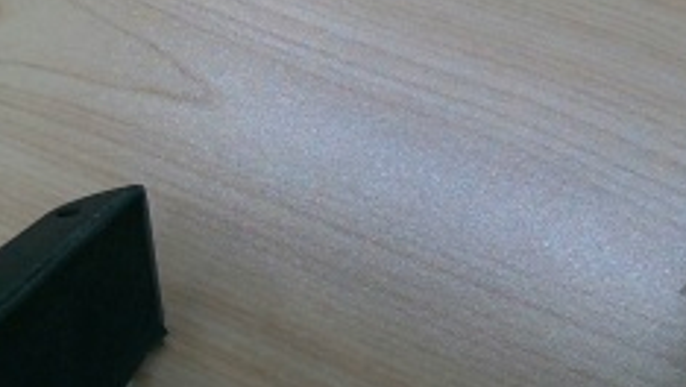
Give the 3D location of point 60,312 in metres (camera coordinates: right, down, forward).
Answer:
(-0.028, 0.012, 0.067)

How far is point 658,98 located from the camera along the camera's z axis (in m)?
0.110

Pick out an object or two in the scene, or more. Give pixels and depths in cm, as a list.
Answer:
- table (417, 33): 12.0 cm

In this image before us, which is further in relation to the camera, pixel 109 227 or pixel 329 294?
pixel 329 294

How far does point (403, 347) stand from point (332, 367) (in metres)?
0.011

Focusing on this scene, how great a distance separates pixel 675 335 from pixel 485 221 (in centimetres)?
3.4

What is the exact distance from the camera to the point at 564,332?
0.314 feet

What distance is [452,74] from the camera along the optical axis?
4.55 inches

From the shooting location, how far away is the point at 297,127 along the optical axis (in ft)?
0.375

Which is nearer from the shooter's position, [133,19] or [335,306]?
[335,306]

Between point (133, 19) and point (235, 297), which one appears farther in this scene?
point (133, 19)

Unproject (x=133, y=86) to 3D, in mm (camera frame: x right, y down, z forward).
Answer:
(-38, -20, 120)

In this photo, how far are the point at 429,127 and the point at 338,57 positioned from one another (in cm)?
2.3

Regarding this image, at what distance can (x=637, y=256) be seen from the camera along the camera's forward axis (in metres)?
0.099

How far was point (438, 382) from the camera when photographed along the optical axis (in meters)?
0.095

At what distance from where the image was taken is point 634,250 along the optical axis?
10.0cm

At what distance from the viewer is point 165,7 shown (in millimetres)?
127

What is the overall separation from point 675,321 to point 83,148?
0.103 metres
